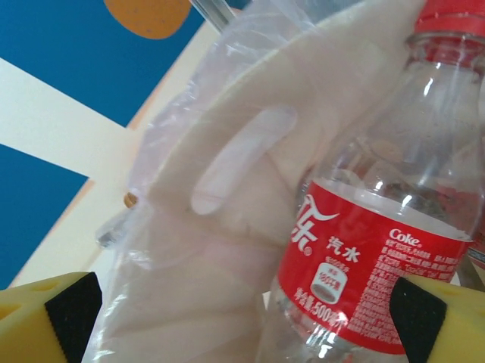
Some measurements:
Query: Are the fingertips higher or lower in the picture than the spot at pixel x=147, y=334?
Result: higher
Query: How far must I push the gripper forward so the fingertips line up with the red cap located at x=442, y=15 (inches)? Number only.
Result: 3.0
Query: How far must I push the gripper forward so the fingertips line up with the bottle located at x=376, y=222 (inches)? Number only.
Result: 1.3
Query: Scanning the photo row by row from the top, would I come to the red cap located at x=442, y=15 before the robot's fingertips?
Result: yes
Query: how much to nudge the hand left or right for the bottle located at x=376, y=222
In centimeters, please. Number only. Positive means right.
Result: 5.4
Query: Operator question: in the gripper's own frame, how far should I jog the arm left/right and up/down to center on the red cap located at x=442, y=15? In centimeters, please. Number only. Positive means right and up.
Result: 8.4, 7.9
